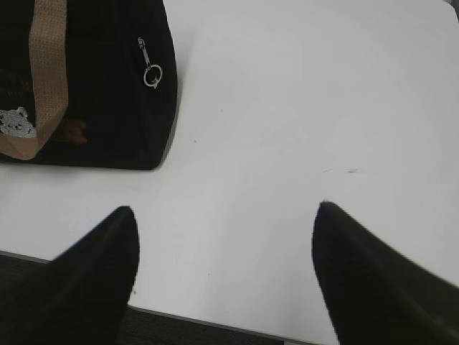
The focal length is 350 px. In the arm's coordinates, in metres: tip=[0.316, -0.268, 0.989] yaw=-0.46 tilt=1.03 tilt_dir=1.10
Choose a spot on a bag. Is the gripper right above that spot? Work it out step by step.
Bag: at (88, 67)
Going straight down, the gripper lands at: (222, 340)
Error right in the image ≈ -0.113 m
Error up in the image ≈ 0.188 m
Image right, in the arm's axes = (cos(yaw), sin(yaw)) = (cos(-0.46), sin(-0.46)) = (0.896, -0.444)
Image up, in the arm's axes = (-sin(yaw), cos(yaw)) = (0.444, 0.896)
Move = error right × image right + error up × image up = -0.113 × (0.896, -0.444) + 0.188 × (0.444, 0.896) = (-0.018, 0.219) m
Target = tip + move = (0.316, -0.268) + (-0.018, 0.219) = (0.298, -0.049) m
Length of the move = √((-0.018)² + 0.219²) = 0.220 m
Lined up (within 0.02 m)? 0.220 ≥ 0.02, so no
